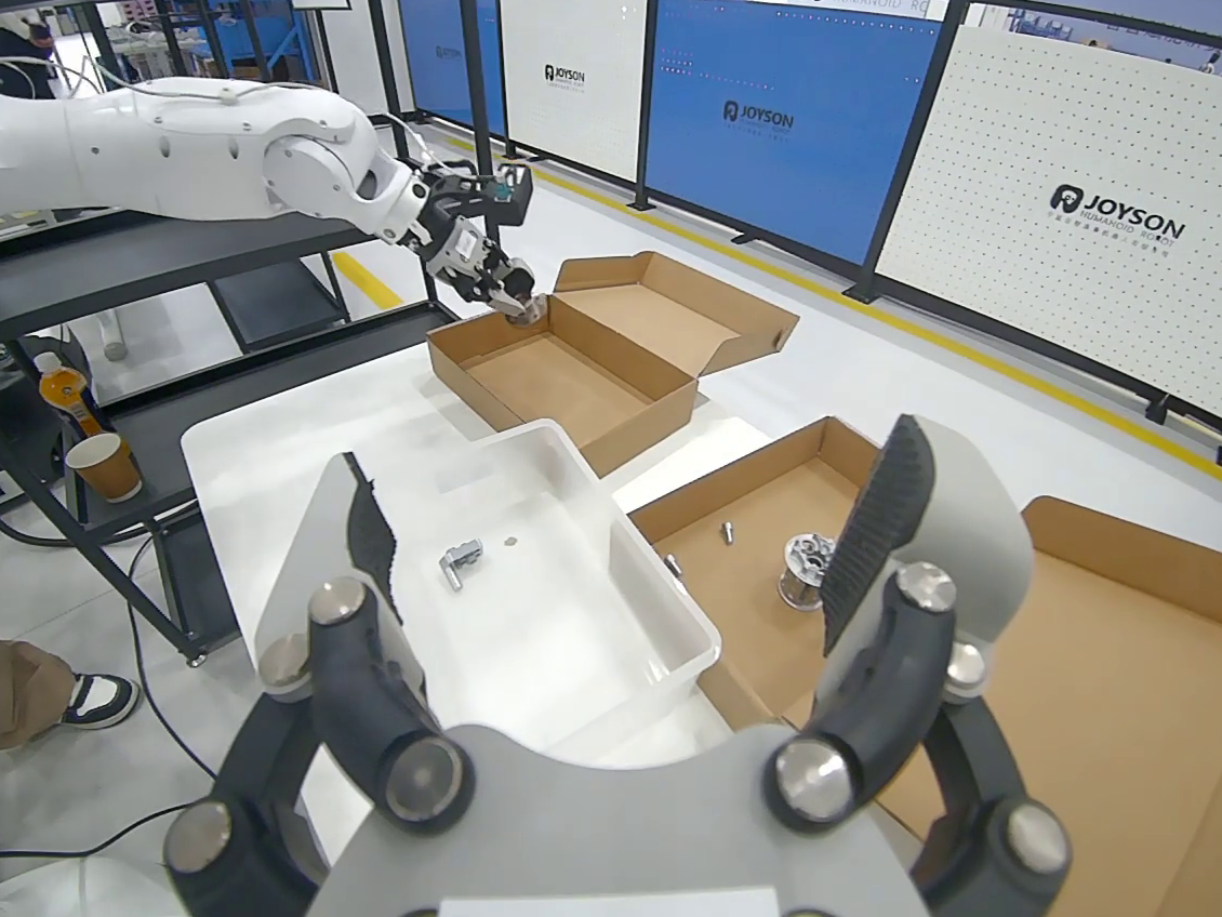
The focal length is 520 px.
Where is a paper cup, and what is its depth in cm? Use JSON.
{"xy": [108, 465], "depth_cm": 72.5}
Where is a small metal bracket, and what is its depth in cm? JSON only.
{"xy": [463, 562], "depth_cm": 49.9}
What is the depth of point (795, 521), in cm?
55.6
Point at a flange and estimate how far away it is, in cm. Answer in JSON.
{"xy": [523, 304], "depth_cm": 63.6}
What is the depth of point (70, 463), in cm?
71.7
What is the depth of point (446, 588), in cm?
47.9
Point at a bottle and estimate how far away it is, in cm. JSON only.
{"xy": [62, 391], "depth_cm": 71.9}
